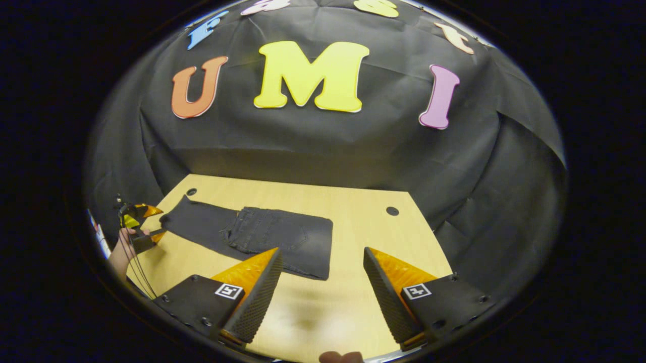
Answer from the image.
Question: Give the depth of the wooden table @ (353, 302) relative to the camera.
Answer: approx. 28.0 cm

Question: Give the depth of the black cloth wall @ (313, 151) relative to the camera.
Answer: approx. 54.1 cm

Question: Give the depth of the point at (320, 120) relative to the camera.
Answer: approx. 46.7 cm

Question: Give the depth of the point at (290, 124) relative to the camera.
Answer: approx. 47.4 cm

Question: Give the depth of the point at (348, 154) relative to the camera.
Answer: approx. 54.9 cm

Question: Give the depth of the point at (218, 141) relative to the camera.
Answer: approx. 51.0 cm

